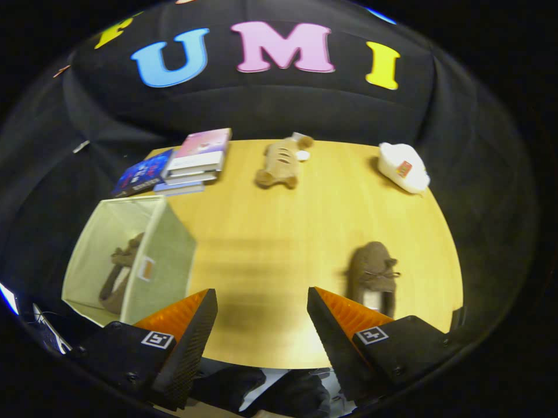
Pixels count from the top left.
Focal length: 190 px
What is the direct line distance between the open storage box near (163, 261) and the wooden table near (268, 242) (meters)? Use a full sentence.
The distance of the open storage box near (163, 261) from the wooden table near (268, 242) is about 0.223m.

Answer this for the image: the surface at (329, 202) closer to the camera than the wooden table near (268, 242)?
No.

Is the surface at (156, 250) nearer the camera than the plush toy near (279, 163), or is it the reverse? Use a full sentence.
Between the plush toy near (279, 163) and the surface at (156, 250), the nearer to the camera turns out to be the surface at (156, 250).

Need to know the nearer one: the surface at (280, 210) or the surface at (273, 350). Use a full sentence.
Between the surface at (280, 210) and the surface at (273, 350), the one that comes first in depth is the surface at (273, 350).

